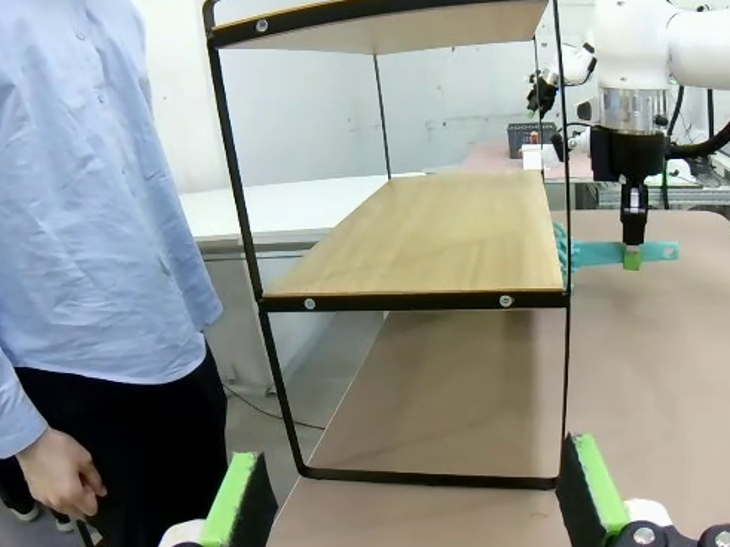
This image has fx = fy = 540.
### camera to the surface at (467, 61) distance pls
315.8 centimeters

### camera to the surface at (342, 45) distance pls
40.5 centimeters

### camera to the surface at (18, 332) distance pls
47.9 centimeters

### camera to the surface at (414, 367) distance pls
56.1 centimeters

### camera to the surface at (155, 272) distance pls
59.6 centimeters

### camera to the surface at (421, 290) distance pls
33.5 centimeters

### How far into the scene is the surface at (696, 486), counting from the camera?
32.3 centimeters

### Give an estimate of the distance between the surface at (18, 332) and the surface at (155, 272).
17.6 centimeters

